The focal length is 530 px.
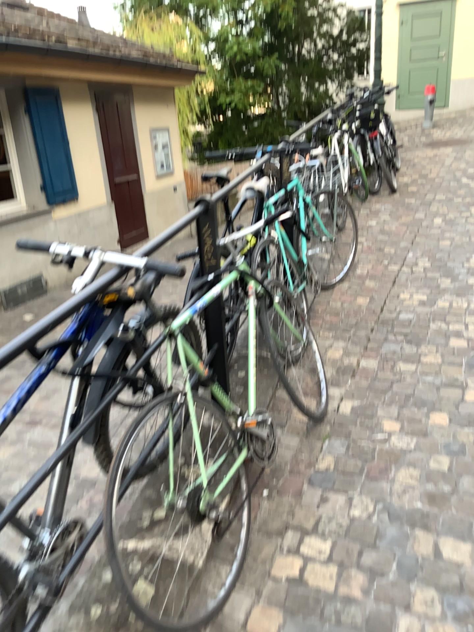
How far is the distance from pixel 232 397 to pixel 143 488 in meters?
0.54

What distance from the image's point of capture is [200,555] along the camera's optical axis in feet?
5.63

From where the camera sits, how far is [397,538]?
1750 mm

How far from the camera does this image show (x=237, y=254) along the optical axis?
232 cm

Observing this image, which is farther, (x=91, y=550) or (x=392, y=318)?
(x=392, y=318)

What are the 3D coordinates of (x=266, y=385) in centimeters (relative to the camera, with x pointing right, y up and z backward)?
(14, -34, -253)

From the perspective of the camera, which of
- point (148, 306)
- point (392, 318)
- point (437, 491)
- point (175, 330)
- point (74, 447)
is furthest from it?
point (392, 318)

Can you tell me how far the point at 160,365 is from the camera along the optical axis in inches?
72.9

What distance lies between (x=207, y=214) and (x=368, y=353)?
1.31 meters

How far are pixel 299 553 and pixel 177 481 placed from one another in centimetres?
47

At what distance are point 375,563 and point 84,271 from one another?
50.3 inches

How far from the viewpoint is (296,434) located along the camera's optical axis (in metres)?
2.33

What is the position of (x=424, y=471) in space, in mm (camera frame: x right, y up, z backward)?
(719, -606, -2021)

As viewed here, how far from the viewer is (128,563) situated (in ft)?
5.68

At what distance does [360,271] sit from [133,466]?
9.05ft

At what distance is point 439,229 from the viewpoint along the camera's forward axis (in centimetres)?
467

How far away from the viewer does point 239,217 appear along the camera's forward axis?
8.49ft

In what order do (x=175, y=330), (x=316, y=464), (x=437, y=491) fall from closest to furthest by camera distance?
(x=175, y=330), (x=437, y=491), (x=316, y=464)

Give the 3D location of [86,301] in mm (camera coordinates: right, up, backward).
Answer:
(-424, 36, -1469)

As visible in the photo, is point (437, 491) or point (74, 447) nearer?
point (74, 447)

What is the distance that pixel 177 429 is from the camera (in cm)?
197

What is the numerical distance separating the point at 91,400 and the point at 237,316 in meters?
0.95

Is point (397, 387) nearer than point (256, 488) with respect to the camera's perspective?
No
